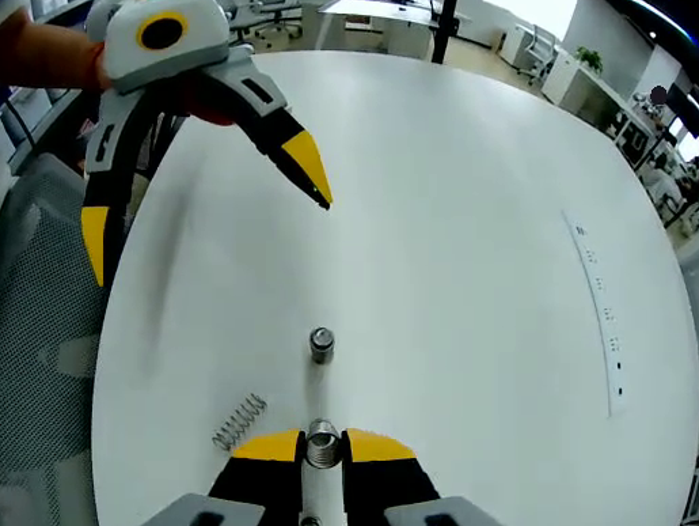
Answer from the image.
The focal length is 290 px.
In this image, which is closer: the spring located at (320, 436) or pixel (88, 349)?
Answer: spring located at (320, 436)
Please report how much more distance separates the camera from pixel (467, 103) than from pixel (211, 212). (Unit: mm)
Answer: 174
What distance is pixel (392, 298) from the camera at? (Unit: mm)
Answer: 244
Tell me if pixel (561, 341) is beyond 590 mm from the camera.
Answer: No
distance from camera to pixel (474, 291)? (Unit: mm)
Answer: 255
